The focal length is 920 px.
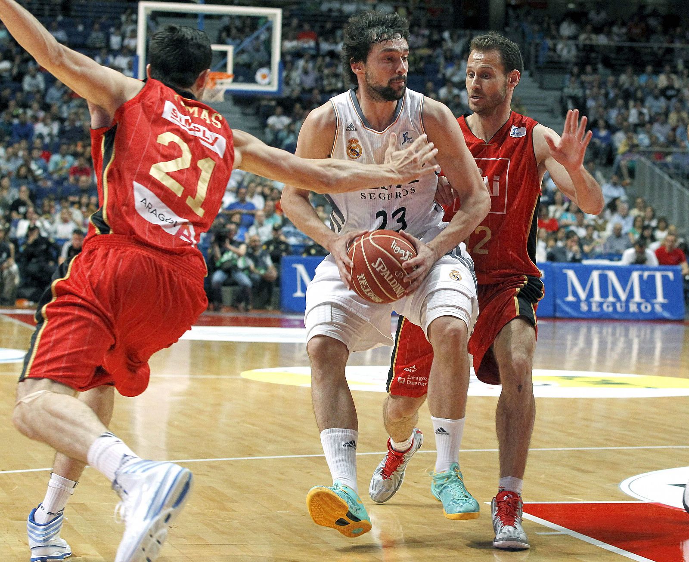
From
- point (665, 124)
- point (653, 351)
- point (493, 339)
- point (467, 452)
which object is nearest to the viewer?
point (493, 339)

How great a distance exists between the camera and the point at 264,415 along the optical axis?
266 inches

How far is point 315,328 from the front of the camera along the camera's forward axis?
409 cm

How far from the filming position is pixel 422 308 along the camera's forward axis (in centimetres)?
411

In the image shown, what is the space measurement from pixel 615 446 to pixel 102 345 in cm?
388

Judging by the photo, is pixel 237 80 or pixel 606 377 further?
pixel 237 80

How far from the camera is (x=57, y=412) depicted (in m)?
2.93

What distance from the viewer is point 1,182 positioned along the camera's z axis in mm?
17062

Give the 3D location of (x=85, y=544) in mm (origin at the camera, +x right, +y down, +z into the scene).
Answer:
(-1023, 1041, 3635)

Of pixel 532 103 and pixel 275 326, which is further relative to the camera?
pixel 532 103

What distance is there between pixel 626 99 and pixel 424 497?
20.7 meters

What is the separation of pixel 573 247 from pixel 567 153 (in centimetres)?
1276

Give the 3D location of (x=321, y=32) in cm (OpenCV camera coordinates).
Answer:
(-59, -648, 2398)

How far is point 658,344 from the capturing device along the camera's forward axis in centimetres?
1264

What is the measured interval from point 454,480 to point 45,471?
221 centimetres

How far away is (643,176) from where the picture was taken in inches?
818

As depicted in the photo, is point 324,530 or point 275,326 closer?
point 324,530

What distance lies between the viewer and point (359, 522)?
3.60 metres

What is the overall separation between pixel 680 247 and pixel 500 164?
1420 centimetres

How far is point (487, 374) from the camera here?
4.39 metres

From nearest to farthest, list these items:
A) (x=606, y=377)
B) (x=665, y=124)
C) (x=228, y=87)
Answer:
1. (x=606, y=377)
2. (x=228, y=87)
3. (x=665, y=124)

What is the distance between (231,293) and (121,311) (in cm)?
1265

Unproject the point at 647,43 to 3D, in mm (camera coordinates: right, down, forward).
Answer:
(8256, -6478, 25109)
